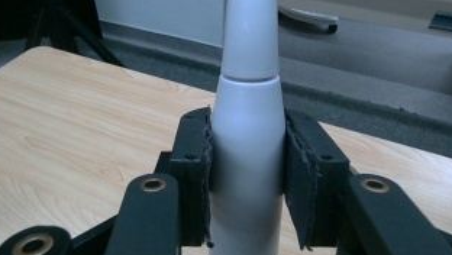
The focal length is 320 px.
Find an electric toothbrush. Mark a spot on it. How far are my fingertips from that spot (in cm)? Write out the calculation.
Where the fingertips would meet: pixel (243, 132), depth ≈ 11.2 cm
Electric toothbrush: pixel (247, 158), depth ≈ 8.8 cm
Forward = object depth − fingertip depth = 8.8 − 11.2 = -2.4 cm
Right of the fingertips ≈ -0.1 cm
Down from the fingertips ≈ 0.6 cm
Distance = √(forward² + right² + down²) = √((-2.4)² + (-0.1)² + 0.6²) = 2.5 cm
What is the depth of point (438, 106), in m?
1.306
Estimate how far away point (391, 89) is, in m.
1.379
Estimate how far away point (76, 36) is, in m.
1.642
